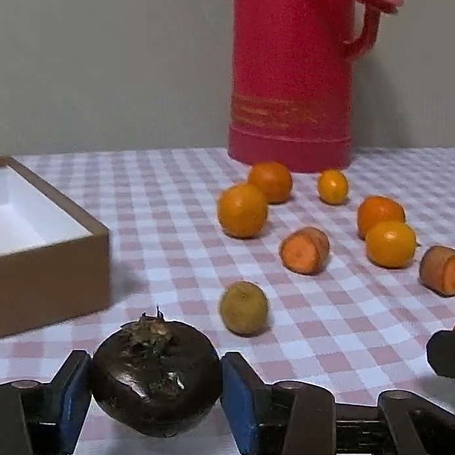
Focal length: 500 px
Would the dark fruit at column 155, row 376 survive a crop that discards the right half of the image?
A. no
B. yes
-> B
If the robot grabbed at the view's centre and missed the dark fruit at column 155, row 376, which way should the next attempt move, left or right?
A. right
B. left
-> B
